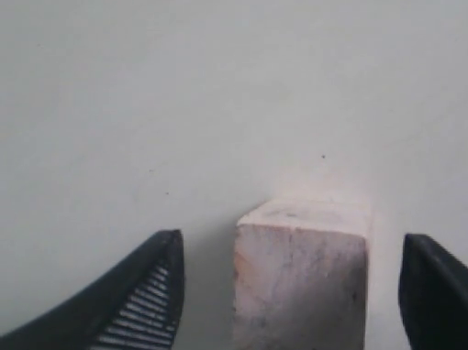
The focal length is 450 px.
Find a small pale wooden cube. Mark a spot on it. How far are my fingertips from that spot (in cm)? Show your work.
Where the fingertips would meet: at (298, 265), depth ≈ 12.0 cm
Small pale wooden cube: at (300, 250), depth ≈ 12.4 cm
Forward = object depth - fingertip depth = 12.4 - 12.0 = 0.4 cm
Right of the fingertips ≈ 0.1 cm
Down from the fingertips ≈ -0.3 cm
Total distance = sqrt(forward^2 + right^2 + down^2) = sqrt(0.4^2 + 0.1^2 + (-0.3)^2) = 0.5 cm
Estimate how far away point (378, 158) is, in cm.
16.0
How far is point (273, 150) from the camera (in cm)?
16.8
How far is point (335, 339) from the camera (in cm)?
12.4
